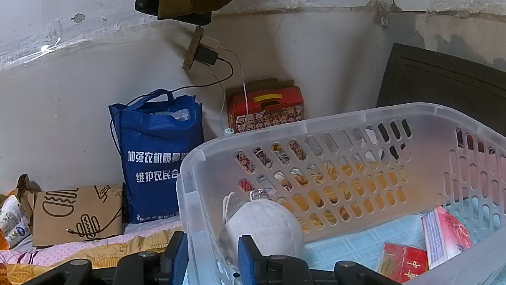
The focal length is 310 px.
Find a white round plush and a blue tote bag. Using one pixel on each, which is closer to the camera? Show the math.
White round plush: pixel (274, 229), depth ≈ 22.1 cm
Blue tote bag: pixel (153, 142), depth ≈ 84.7 cm
Comparison: 22.1 < 84.7
Closer to the camera: white round plush
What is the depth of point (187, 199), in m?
0.200
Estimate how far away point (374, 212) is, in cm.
30.4
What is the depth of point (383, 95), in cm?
113.1
